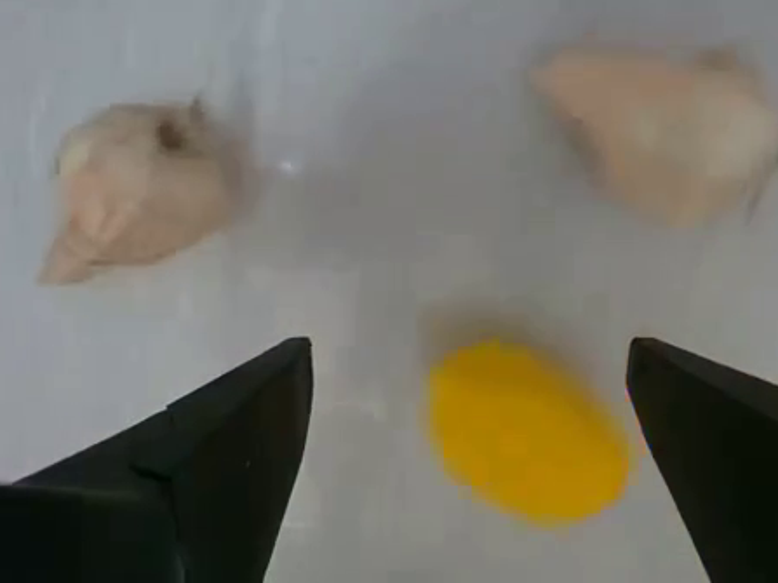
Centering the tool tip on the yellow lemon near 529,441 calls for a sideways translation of 2.1 cm right.
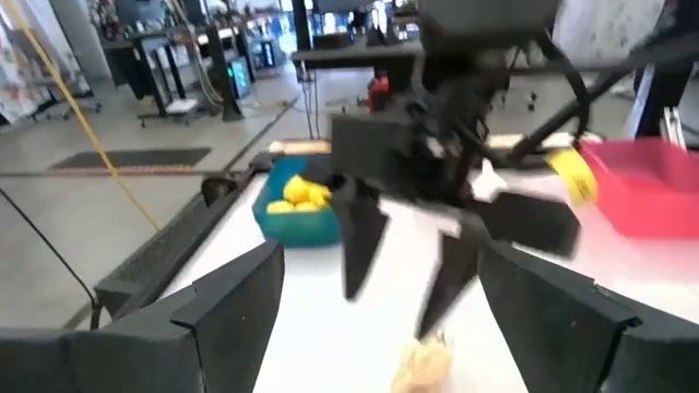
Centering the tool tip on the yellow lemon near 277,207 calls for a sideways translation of 12.1 cm left.
